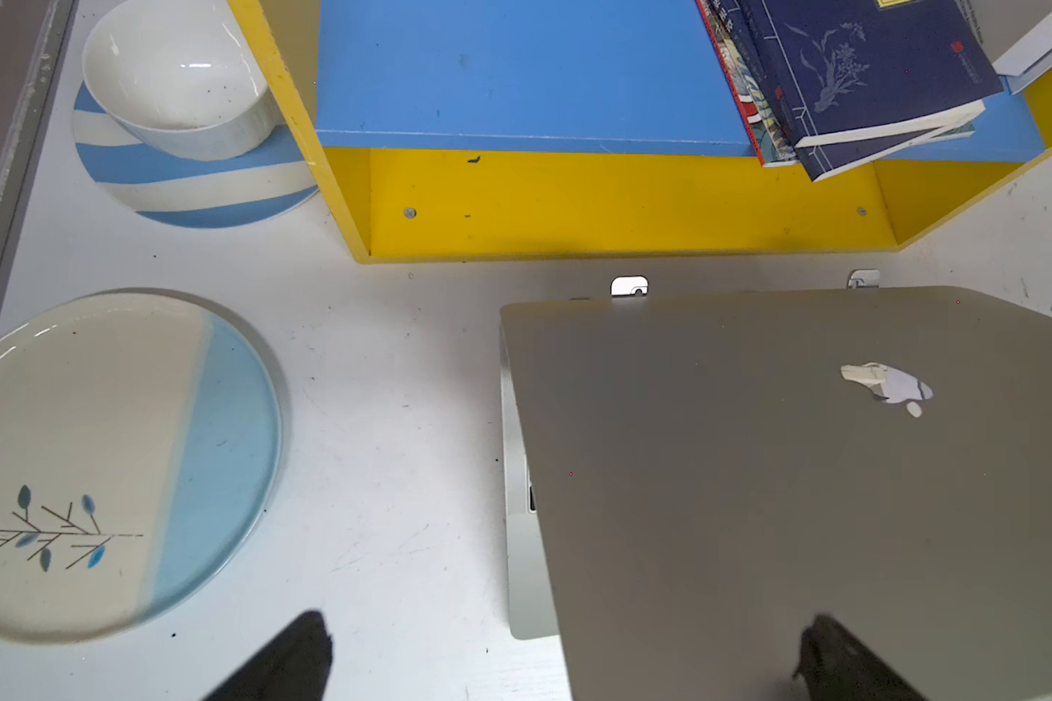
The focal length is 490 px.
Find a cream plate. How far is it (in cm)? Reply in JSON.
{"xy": [91, 467], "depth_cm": 31.6}
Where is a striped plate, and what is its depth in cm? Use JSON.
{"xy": [235, 192], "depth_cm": 38.4}
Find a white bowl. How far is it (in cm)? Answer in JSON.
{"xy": [173, 74], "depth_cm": 37.2}
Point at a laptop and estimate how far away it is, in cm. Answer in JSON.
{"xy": [922, 465], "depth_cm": 17.5}
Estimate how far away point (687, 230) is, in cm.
44.1
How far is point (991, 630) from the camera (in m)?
0.123
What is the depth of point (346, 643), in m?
0.319
